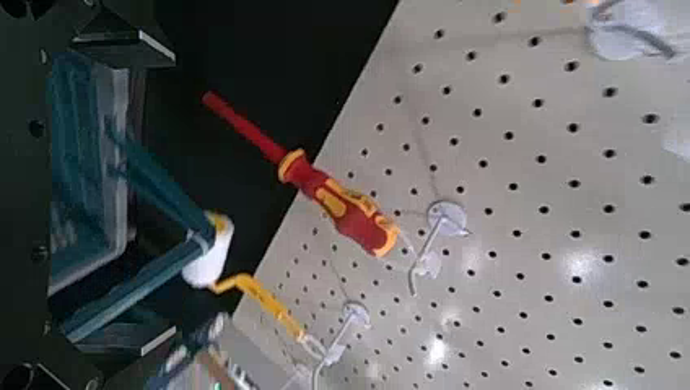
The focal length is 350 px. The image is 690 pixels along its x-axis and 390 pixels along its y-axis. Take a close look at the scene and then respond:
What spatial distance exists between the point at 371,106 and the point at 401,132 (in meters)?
0.033

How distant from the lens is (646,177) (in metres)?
0.231

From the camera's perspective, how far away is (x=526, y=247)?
0.282m

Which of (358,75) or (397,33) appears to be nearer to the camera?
(397,33)

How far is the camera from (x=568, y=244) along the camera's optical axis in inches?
10.48

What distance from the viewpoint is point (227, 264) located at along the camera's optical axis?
0.511m

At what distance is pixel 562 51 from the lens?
22.4 centimetres

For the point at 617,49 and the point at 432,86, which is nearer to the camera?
the point at 617,49

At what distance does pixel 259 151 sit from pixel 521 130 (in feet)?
0.865

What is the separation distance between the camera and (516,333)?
12.42 inches

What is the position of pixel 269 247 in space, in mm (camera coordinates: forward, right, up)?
(430, -95, -60)

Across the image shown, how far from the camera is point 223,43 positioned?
14.05 inches

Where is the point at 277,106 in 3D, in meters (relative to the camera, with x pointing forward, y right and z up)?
(0.358, -0.071, 0.094)

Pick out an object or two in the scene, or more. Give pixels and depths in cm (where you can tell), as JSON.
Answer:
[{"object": "handle", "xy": [353, 220], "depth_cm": 23.6}, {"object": "crate", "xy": [78, 155]}]

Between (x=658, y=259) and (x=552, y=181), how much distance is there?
8.7 centimetres

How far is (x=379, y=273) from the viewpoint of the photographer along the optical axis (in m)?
0.362

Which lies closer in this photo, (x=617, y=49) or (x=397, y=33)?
(x=617, y=49)

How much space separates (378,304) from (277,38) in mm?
286
